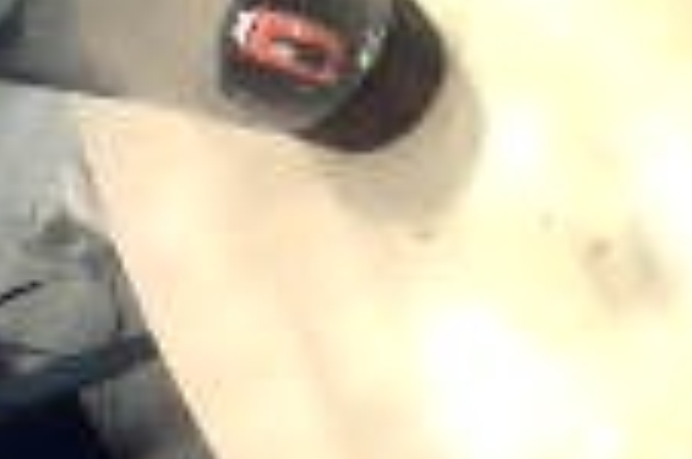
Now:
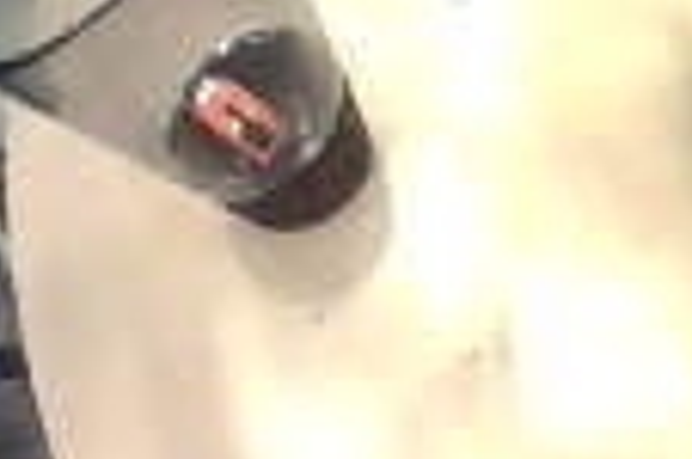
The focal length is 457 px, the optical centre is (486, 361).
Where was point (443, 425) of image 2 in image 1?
[576, 328]
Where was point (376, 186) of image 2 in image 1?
[457, 86]
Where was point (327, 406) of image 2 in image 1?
[450, 326]
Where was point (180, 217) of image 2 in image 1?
[265, 165]
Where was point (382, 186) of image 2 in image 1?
[463, 85]
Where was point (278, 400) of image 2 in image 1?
[400, 327]
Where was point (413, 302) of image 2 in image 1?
[522, 200]
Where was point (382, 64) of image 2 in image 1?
out of view
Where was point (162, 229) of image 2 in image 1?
[251, 182]
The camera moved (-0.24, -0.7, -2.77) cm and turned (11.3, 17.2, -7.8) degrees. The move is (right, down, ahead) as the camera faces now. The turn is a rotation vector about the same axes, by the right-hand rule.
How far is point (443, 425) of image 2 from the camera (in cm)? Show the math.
In image 1: (576, 328)
Lens distortion: small
Corrected for the turn = (576, 328) rotated by (-11.3, -17.2, 7.8) degrees = (435, 422)
Parallax in x = 435 - 443 = -8 px, too small to triangulate
Estimated depth: about 34.0 cm
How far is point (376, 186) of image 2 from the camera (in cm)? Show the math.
In image 1: (457, 86)
Lens distortion: too large to triangulate
Estimated depth: about 32.3 cm
